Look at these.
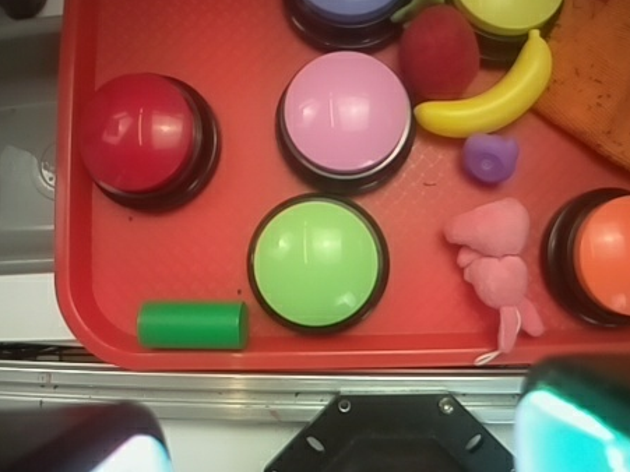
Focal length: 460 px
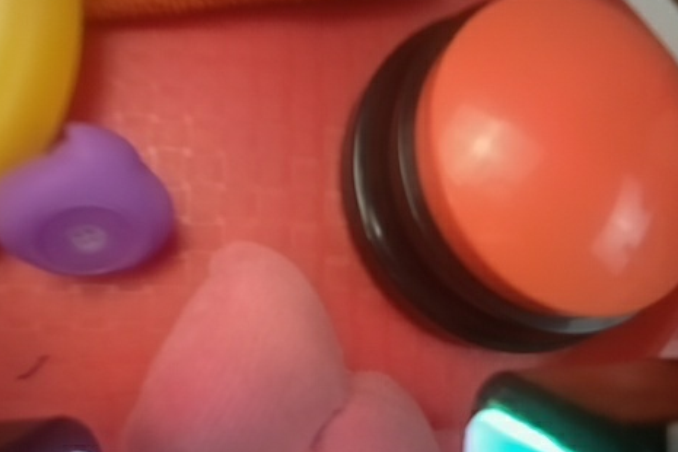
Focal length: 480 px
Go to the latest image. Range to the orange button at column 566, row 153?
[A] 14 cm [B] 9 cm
B
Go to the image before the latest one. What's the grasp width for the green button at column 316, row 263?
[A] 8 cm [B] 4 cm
A
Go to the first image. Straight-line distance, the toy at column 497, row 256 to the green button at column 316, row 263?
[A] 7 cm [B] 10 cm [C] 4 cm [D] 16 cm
B
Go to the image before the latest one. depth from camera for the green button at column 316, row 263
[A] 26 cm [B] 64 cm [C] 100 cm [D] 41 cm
A
